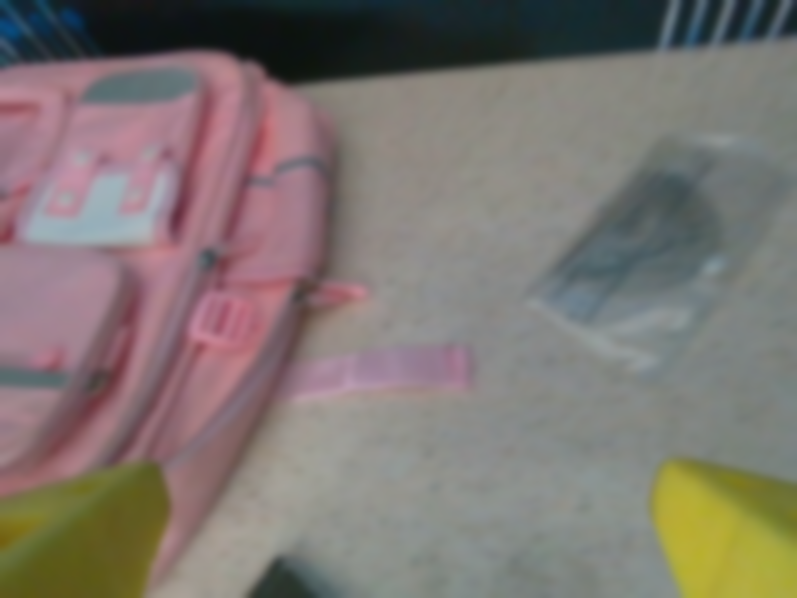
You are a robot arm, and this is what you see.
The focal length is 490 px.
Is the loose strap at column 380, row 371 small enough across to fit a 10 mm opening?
nope

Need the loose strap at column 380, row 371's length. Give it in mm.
113 mm

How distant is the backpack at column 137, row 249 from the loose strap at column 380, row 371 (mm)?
176 mm

